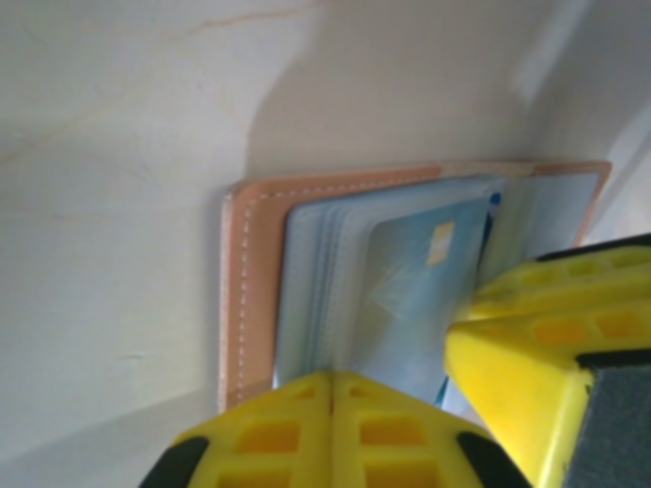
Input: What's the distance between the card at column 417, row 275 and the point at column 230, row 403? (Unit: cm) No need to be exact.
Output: 5
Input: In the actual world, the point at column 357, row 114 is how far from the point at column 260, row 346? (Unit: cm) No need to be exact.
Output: 5
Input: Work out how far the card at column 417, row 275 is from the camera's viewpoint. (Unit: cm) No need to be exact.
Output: 10
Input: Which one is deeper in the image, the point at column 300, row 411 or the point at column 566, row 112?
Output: point at column 566, row 112
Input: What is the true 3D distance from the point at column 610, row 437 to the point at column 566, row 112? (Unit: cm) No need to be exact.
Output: 10
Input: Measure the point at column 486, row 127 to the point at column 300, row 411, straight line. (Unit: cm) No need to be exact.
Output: 9
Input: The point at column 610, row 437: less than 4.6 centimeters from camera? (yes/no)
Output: No
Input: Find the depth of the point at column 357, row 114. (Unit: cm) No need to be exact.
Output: 8
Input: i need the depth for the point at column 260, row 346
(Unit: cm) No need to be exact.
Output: 8
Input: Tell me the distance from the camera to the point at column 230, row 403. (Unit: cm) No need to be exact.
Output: 8
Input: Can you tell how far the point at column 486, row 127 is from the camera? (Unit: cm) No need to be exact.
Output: 11
